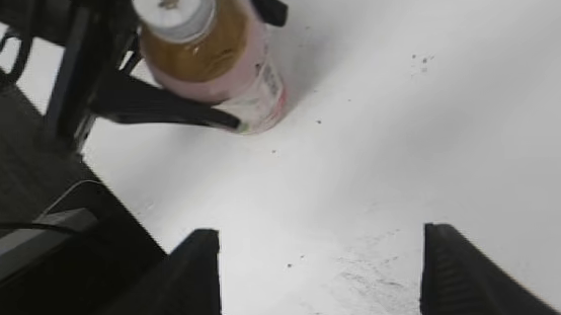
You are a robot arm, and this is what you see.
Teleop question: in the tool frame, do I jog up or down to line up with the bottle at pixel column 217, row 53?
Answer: up
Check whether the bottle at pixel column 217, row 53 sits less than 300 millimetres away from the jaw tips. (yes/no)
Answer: yes
